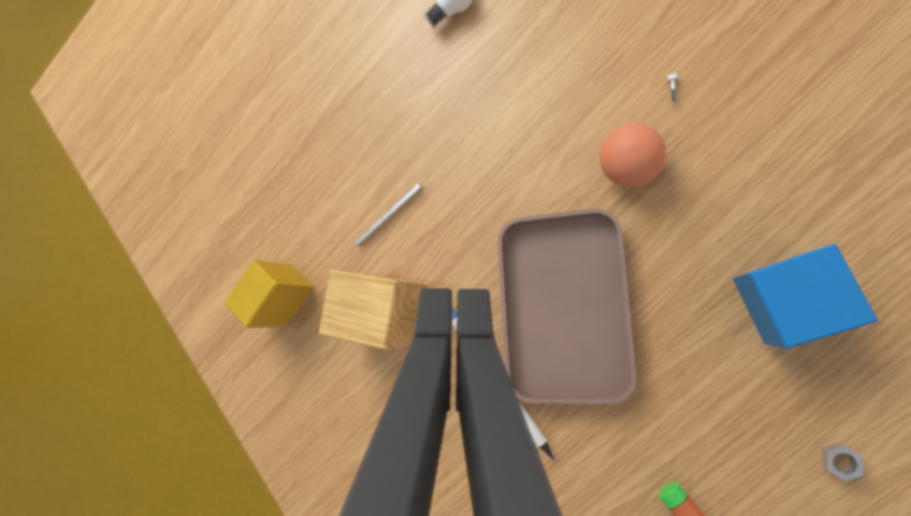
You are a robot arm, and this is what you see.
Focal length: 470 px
Question: Is the nut at [847, 472] less than 8 in from the gripper's fingertips? (Y/N)
Answer: N

Question: how far do I still have to push forward to be even with the driver bit at [389, 215]
Use inches.
Answer: 9.7 in

Question: Project the fingertip-to-ball at [632, 155] vector onto the approach axis: how long is it (inches)?
Answer: 7.3 in

Question: Figure out if the end effector must move up or down in its own image frame to point at the bolt at [673, 84].
Answer: up

Question: The tray at [566, 307] or the block at [268, 295] — which is the hand nearer to?
Answer: the tray

Question: In this picture, how far from the camera is the bolt at [673, 84] (inches)?
Answer: 12.1 in

Question: from the fingertips, is the cube at [805, 298] under 4.5 in away
(Y/N)
Answer: N

Question: Would lining up on the driver bit at [389, 215] mean heading right? (Y/N)
Answer: N

